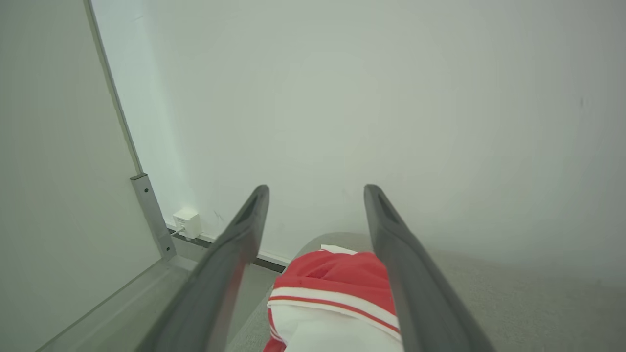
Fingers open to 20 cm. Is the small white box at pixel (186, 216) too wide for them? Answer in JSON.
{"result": false}

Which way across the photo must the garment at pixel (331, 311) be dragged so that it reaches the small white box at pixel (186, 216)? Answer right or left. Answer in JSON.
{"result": "left"}

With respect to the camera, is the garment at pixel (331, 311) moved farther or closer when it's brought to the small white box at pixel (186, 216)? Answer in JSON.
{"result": "farther"}

